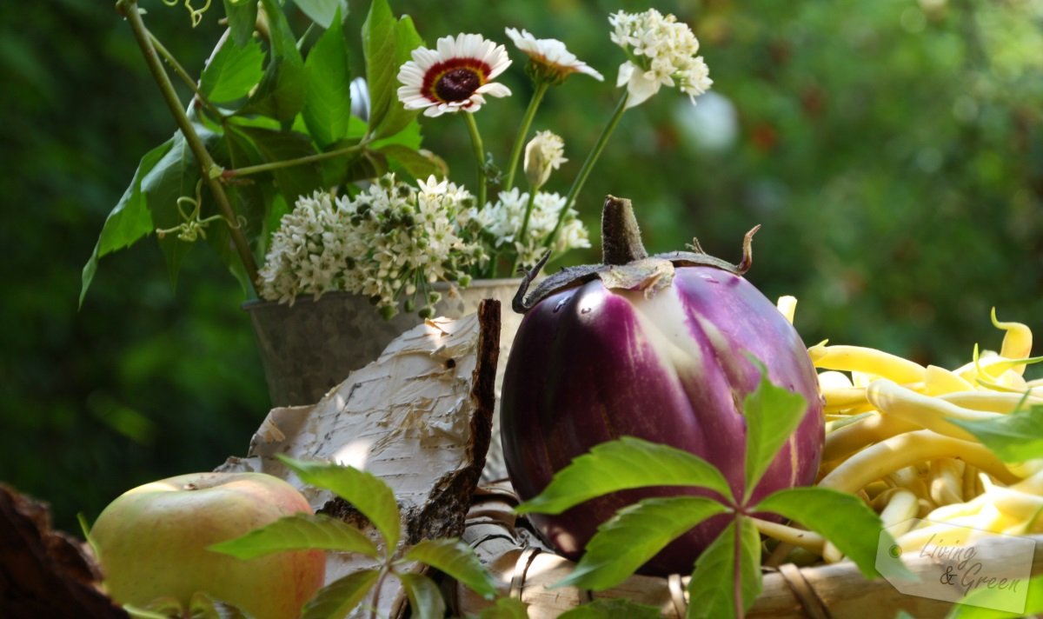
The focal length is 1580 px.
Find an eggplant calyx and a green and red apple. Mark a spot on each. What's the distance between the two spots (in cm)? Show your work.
Eggplant calyx: at (624, 260), depth ≈ 53.5 cm
Green and red apple: at (184, 531), depth ≈ 47.8 cm
Gap across the image ≈ 16.0 cm
Depth gap = 53.5 - 47.8 = 5.7 cm
Straight-line distance = √(gap across the image² + depth gap²) = √(16.0² + 5.7²) = 17.0 cm
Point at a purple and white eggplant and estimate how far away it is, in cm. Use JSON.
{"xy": [647, 378], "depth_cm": 49.3}
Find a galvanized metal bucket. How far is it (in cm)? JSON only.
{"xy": [358, 342], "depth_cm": 68.2}
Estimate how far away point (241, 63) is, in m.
0.754
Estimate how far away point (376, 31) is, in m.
0.694
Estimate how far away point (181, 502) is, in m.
0.486
